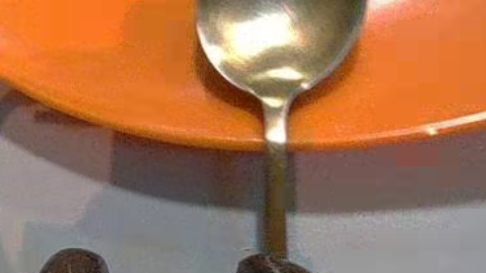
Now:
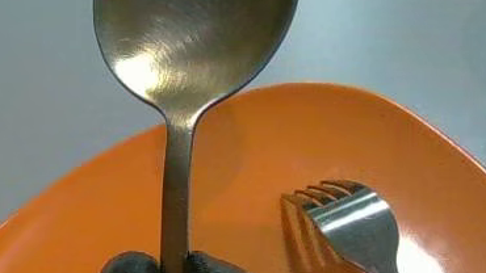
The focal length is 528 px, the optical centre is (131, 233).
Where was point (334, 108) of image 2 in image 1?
out of view
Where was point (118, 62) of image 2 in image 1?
out of view
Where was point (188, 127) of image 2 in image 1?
moved
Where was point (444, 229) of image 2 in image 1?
out of view
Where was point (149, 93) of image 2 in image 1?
moved
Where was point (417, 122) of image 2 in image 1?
out of view
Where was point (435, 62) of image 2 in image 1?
out of view
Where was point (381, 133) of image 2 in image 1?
out of view
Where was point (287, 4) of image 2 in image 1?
on the gripper
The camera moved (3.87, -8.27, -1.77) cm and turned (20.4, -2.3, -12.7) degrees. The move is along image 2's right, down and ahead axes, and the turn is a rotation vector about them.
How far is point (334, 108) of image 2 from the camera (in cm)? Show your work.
In image 1: out of view, so can't triangulate
Estimated depth ≈ 22.9 cm
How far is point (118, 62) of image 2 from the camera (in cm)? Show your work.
In image 1: out of view, so can't triangulate
Estimated depth ≈ 12.0 cm
